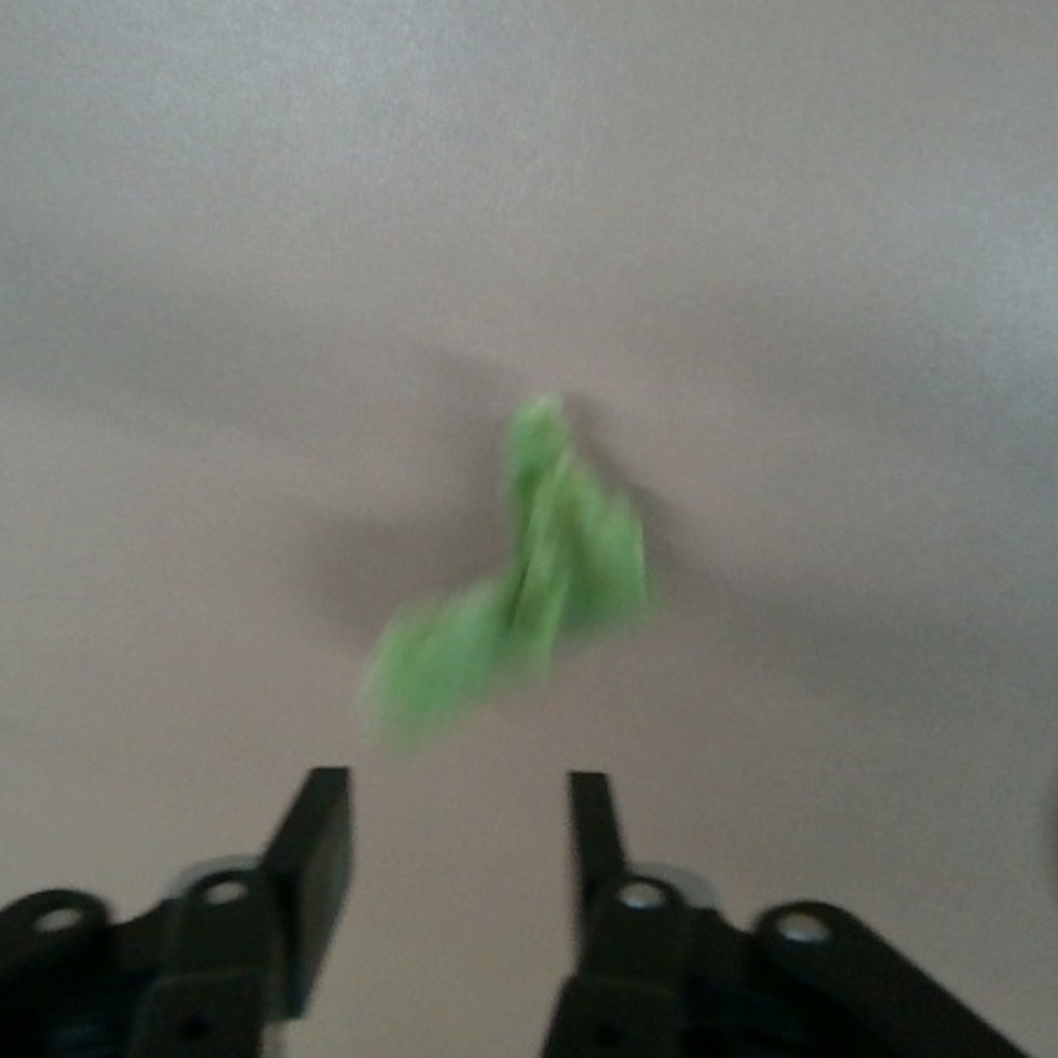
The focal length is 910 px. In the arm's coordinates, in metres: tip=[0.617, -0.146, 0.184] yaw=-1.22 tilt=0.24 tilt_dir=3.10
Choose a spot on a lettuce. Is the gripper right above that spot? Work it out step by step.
Lettuce: at (529, 571)
Where the gripper would land: (529, 532)
Gap right in the picture ≈ -0.001 m
Gap up in the picture ≈ -0.018 m
Picture right, in the arm's axes = (cos(yaw), sin(yaw)) = (cos(-1.22), sin(-1.22)) = (0.344, -0.939)
Picture up, in the arm's axes = (-sin(yaw), cos(yaw)) = (0.939, 0.344)
Move = gap right × picture right + gap up × picture up = -0.001 × (0.344, -0.939) + (-0.018) × (0.939, 0.344) = (-0.017, -0.005) m
Goal = tip + move = (0.617, -0.146) + (-0.017, -0.005) = (0.600, -0.151) m
Length of the move = √((-0.017)² + (-0.005)²) = 0.018 m
Lined up (within 0.02 m)? 0.018 < 0.02, so yes
